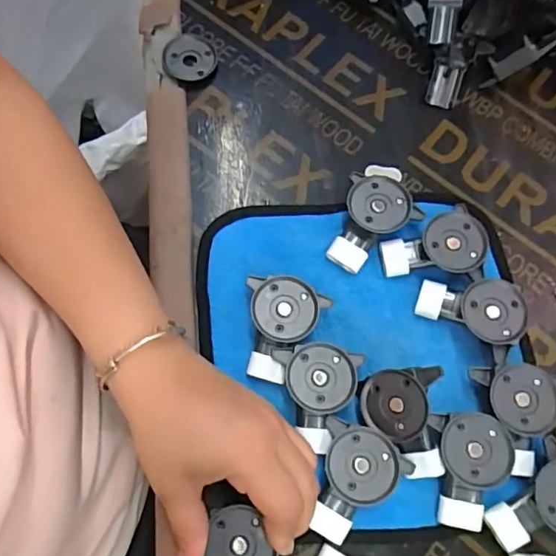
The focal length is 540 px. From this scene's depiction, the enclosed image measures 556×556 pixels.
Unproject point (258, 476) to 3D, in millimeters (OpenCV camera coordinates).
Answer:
(-10, 100, 268)

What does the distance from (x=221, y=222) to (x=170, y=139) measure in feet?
0.288

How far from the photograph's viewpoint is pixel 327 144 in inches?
16.47

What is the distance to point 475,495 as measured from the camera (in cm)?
32.6

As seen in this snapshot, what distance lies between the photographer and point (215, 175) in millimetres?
401

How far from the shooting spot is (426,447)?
1.072ft

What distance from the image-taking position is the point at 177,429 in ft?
0.889

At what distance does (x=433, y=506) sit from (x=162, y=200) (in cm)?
27.2

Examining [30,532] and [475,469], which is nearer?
[30,532]

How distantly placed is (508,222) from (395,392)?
167 mm

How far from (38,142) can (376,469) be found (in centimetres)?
27.8

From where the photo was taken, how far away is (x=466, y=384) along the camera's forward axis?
1.188 feet

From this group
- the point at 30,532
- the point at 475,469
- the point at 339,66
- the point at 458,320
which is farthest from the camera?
the point at 339,66

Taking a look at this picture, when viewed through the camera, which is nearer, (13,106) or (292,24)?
(13,106)

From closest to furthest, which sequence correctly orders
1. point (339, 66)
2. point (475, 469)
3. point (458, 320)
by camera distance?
point (475, 469) → point (458, 320) → point (339, 66)

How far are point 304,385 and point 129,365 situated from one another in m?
0.108

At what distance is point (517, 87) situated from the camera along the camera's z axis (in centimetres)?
44.9

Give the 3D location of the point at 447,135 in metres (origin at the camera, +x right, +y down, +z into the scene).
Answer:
(0.131, -0.110, 0.429)

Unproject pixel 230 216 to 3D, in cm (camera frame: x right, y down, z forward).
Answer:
(-3.4, -4.3, 37.8)

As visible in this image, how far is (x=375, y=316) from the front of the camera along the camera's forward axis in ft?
1.232

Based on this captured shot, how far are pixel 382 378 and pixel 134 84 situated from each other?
759 mm

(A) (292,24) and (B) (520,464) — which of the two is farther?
(A) (292,24)

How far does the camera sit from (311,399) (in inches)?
12.82
